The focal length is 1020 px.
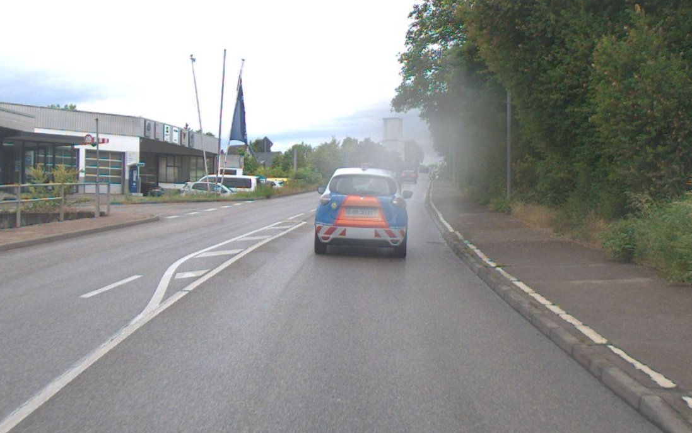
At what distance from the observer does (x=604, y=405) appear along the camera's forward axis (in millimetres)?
7040

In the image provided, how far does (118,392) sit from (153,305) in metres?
4.25

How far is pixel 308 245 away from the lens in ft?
66.2

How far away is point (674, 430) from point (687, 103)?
12464mm

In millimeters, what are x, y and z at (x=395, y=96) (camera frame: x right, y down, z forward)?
(2392, -5455, 48671)

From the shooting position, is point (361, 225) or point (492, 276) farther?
point (361, 225)

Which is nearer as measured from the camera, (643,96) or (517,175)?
(643,96)

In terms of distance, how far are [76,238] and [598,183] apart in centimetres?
1081

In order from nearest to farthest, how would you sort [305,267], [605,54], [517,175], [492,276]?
[492,276]
[305,267]
[605,54]
[517,175]

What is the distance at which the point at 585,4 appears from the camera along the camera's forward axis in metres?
21.3

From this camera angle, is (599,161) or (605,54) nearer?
(605,54)

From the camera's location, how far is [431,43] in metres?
51.5

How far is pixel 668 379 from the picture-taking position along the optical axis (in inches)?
289

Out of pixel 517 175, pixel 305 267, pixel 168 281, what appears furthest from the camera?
pixel 517 175

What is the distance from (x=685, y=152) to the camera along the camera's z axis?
18.5 meters

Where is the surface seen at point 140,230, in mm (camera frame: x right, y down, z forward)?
(-4733, 310, 23463)

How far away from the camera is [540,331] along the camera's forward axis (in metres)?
10.2

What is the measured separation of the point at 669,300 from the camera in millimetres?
11514

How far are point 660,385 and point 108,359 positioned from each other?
424 cm

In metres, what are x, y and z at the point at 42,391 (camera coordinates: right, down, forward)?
(-2.07, 1.13, 7.01)

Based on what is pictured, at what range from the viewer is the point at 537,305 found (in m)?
11.4

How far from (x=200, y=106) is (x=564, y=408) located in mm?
45426

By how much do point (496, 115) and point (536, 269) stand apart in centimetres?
2687
